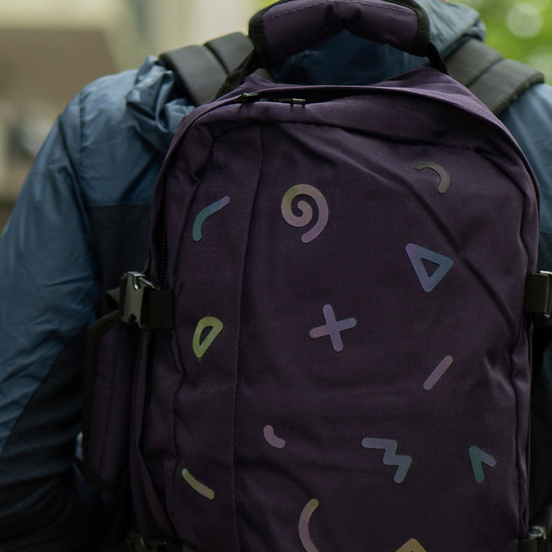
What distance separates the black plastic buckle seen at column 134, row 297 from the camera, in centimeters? 74.0
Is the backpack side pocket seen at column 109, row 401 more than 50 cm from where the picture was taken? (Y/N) Y
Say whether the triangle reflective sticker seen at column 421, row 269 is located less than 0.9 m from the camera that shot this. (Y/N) Y
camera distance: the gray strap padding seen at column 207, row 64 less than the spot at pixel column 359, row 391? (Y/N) N
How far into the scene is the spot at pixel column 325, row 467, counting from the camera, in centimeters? 68.7
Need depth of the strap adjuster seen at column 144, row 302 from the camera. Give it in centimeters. 73.1
